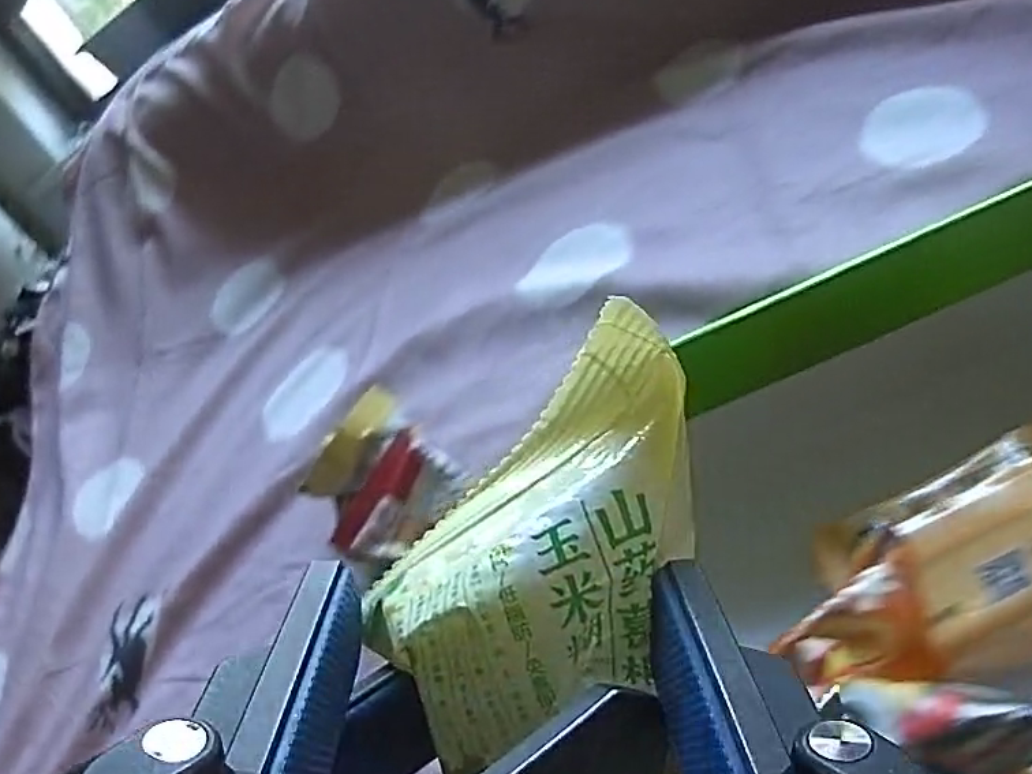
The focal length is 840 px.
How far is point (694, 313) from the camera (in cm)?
37.9
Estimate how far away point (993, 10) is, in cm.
38.3
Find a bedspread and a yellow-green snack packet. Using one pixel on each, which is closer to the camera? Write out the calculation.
Bedspread: at (780, 194), depth ≈ 40.1 cm
Yellow-green snack packet: at (546, 593), depth ≈ 10.9 cm
Comparison: 10.9 < 40.1
Closer to the camera: yellow-green snack packet
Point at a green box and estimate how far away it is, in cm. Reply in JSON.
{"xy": [916, 249], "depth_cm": 24.1}
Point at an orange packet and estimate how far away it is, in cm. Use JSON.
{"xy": [983, 564], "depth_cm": 19.7}
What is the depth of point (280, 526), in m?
0.451
